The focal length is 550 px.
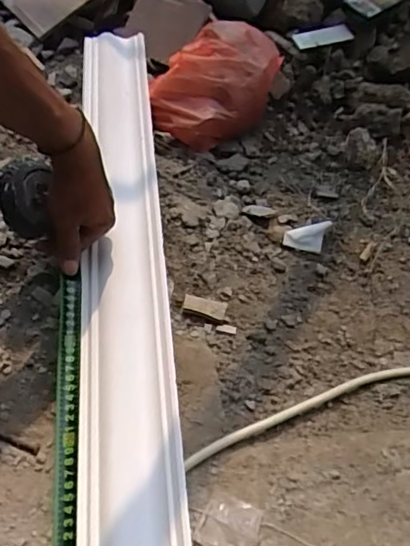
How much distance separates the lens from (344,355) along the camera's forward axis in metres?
0.64

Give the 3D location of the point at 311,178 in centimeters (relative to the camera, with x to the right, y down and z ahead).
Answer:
(15.2, -13.6, 80.2)

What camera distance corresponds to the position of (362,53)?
0.92 meters

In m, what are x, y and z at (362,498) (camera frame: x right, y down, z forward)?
(0.144, 0.207, 0.523)

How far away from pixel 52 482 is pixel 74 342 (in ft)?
0.43

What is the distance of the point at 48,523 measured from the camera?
0.48 m

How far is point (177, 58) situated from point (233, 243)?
29.1 cm

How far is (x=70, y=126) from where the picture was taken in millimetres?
514

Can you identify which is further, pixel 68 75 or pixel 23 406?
pixel 68 75

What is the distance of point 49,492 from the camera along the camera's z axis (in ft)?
1.61

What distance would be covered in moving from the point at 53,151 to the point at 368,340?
1.348 ft

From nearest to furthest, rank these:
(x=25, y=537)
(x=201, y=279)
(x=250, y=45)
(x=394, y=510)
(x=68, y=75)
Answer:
(x=25, y=537), (x=394, y=510), (x=201, y=279), (x=250, y=45), (x=68, y=75)

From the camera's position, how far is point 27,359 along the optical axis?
0.58 metres

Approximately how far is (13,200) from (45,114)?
0.373ft

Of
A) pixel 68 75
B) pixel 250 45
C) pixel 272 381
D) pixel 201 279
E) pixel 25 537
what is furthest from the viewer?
pixel 68 75

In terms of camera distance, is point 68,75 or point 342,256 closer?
point 342,256

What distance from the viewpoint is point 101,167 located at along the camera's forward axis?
1.866 ft

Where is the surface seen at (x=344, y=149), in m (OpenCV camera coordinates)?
(0.204, -0.181, 0.818)

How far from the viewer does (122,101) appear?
32.96 inches

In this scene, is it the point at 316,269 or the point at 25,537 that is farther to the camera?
the point at 316,269

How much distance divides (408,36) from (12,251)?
71.7 centimetres

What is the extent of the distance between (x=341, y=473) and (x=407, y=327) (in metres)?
0.22

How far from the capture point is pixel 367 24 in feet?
2.93
